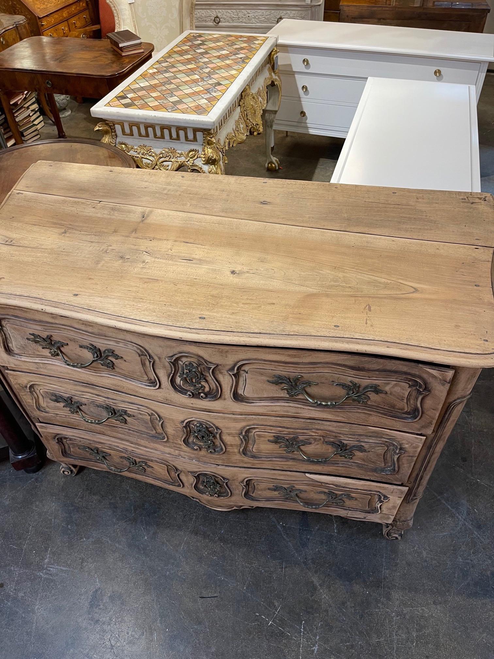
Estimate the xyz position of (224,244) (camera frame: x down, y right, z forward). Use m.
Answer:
(-0.19, -0.05, 1.04)

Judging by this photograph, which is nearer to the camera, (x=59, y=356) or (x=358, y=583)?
(x=59, y=356)

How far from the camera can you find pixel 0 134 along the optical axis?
2.98m

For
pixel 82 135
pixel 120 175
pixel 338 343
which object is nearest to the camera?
pixel 338 343

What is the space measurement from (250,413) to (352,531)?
696 mm

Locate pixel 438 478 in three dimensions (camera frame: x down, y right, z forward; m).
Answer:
(0.51, 0.66, 1.63)

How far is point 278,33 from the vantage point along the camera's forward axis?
9.13ft

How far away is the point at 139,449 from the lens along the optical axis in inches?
52.4

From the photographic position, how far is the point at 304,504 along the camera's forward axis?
1.35m

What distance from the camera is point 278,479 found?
1.28m

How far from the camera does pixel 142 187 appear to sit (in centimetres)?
120

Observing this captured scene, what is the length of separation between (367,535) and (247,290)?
0.99 metres

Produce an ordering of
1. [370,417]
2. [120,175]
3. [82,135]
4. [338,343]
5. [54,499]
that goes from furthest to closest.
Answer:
[82,135]
[54,499]
[120,175]
[370,417]
[338,343]

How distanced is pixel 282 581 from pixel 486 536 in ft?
2.15

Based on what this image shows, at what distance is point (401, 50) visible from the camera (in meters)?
2.55

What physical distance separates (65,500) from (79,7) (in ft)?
12.6

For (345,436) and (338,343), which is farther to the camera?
(345,436)

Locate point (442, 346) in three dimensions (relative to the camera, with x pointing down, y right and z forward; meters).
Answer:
(0.03, 0.33, 0.81)

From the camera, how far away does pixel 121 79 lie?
8.24 feet

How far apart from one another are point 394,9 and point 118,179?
3267mm

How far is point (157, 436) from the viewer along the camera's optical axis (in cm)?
125

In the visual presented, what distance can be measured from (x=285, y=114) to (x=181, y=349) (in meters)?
2.47

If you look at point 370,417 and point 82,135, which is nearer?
point 370,417
